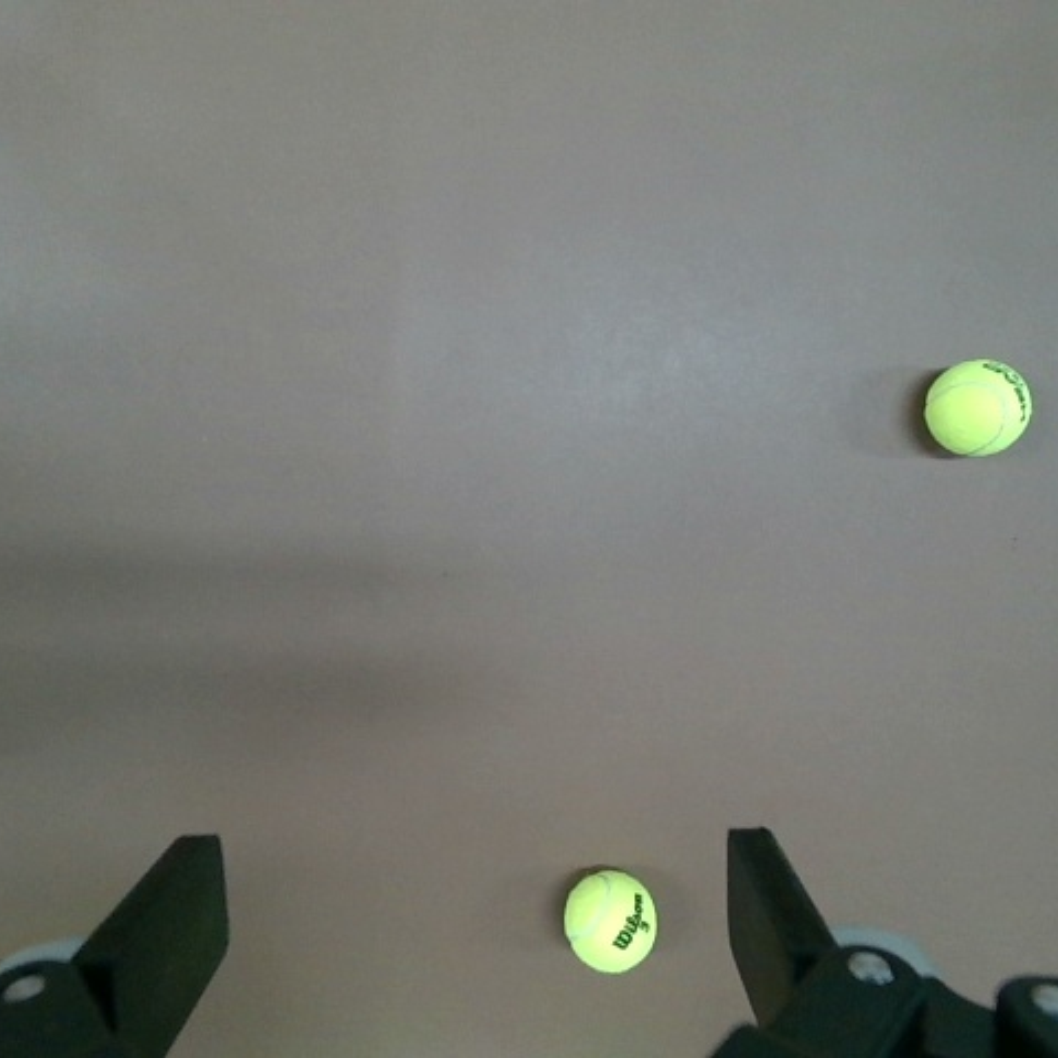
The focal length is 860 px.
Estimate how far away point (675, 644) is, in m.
0.64
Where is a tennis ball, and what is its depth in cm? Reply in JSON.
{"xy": [977, 402], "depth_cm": 57.1}
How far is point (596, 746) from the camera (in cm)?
64.6
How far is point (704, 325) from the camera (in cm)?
61.2
